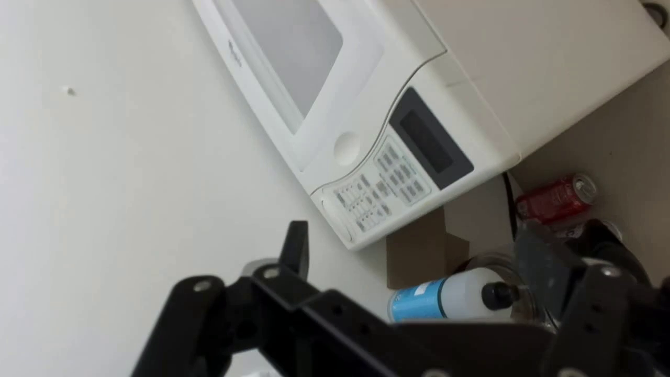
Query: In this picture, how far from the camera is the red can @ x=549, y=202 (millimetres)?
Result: 626
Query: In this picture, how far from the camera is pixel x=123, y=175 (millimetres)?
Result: 472
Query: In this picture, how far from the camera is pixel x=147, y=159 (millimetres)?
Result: 489
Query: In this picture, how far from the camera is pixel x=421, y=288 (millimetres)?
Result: 461
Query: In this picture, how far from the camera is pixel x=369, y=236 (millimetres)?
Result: 468
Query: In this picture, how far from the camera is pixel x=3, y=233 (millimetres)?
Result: 407
